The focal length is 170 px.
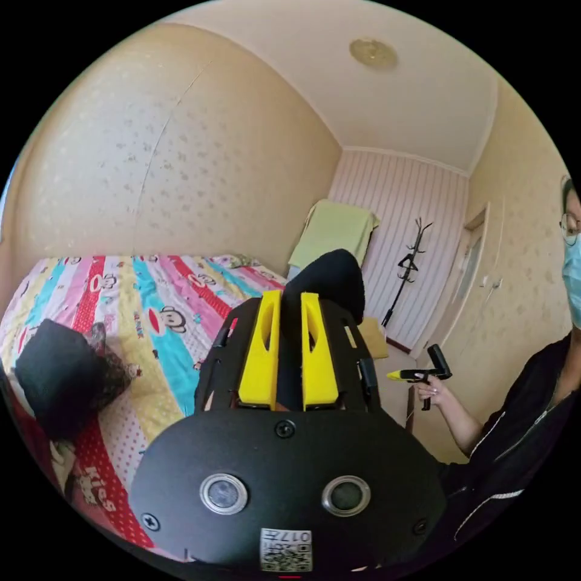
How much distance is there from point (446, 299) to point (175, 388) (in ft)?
10.045

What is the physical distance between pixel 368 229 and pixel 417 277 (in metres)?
1.070

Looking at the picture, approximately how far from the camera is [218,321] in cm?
75.8

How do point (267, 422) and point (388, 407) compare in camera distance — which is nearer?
point (267, 422)

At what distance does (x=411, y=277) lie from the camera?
2181 mm

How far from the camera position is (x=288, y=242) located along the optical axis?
8.306ft

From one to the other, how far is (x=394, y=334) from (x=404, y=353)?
1.354 ft

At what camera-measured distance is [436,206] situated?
1920 millimetres

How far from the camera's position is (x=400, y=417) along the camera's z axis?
119.8 centimetres

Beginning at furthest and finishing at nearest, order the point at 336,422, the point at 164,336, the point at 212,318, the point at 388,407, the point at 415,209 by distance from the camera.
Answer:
the point at 415,209 > the point at 388,407 > the point at 212,318 > the point at 164,336 > the point at 336,422

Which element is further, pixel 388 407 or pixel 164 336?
pixel 388 407

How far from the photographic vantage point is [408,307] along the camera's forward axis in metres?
2.351

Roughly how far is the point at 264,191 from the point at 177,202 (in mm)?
1021

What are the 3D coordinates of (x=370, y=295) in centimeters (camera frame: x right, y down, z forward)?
(123.1, -1.8, 258.6)

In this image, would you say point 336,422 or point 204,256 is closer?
point 336,422

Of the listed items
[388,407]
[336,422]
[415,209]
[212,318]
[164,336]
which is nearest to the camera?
[336,422]

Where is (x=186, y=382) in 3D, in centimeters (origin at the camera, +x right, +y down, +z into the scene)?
(-30.7, 24.8, 40.3)

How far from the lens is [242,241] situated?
1895mm

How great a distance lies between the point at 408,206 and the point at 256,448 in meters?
3.180

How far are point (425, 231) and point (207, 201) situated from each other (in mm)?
2960

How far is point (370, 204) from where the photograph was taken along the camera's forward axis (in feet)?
8.005

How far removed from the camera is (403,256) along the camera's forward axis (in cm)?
228.1

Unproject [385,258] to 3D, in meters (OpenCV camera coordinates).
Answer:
(1.456, -0.596, 2.430)
